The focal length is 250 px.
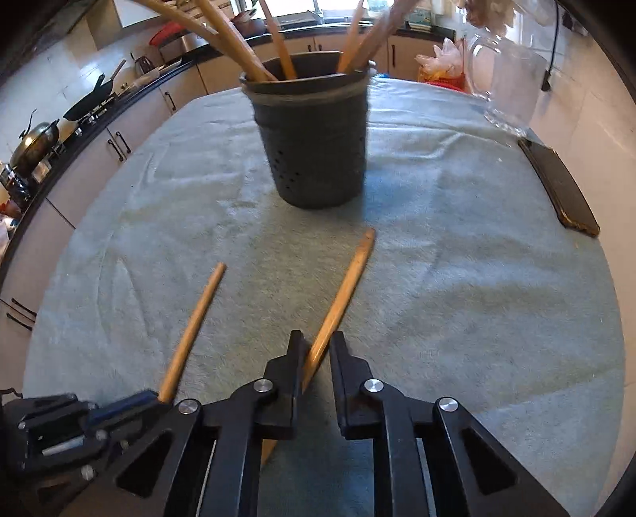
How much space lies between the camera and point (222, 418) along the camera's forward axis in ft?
0.213

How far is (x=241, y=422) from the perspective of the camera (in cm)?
6.1

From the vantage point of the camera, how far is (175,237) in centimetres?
18.2

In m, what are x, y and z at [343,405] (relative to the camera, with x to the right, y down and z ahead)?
(0.010, 0.044, 0.073)

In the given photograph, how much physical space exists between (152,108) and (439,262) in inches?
52.23

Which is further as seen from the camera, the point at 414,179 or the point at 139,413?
the point at 414,179

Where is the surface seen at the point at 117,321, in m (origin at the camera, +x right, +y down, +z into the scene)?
(-0.161, 0.038, 0.149)

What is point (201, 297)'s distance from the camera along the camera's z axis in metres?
0.149

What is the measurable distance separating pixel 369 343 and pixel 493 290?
0.299 feet

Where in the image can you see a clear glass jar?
(505,87)

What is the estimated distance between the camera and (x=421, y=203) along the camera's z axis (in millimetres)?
167

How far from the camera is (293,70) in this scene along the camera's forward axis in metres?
0.125

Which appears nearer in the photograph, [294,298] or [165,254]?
[294,298]

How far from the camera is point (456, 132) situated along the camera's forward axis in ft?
0.707

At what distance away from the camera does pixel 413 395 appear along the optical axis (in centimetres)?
10.7

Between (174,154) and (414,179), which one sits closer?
(414,179)

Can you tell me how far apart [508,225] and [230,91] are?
20.59 inches

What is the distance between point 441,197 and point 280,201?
12.9 cm

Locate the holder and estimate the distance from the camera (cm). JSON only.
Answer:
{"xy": [314, 143], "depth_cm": 12.4}
